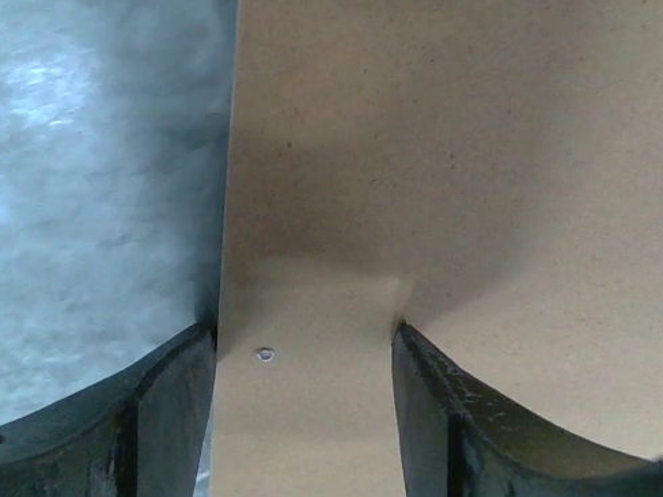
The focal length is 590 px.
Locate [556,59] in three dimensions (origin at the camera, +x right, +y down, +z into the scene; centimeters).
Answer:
(4.0, -3.4, 10.6)

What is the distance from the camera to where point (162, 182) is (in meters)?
0.118

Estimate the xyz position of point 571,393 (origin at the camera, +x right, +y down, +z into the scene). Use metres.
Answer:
(0.074, 0.045, 0.181)

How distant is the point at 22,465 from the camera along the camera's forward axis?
59 mm

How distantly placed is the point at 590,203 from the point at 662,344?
0.214 feet

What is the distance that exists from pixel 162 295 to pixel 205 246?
0.062ft

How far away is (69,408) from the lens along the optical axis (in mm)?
89

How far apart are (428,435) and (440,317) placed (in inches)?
2.24

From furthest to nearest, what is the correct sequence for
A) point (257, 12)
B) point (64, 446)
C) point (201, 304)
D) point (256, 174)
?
point (201, 304) → point (256, 174) → point (257, 12) → point (64, 446)

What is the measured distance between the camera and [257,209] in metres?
0.123

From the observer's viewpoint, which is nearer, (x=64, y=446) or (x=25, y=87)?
(x=64, y=446)

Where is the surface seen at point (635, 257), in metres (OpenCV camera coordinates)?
(0.074, 0.002, 0.143)

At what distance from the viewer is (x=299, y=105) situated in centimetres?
10.8

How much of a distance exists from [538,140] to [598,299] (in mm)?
56

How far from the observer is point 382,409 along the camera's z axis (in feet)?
0.588

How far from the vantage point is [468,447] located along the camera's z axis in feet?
0.246

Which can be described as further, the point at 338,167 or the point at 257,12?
the point at 338,167

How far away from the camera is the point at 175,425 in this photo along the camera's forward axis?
4.44 inches

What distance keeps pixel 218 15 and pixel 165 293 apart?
0.068 meters

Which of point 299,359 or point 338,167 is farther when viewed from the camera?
point 299,359

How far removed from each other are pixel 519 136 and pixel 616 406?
0.117m

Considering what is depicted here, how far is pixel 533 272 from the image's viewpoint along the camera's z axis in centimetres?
14.3

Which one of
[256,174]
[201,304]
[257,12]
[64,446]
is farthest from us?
[201,304]
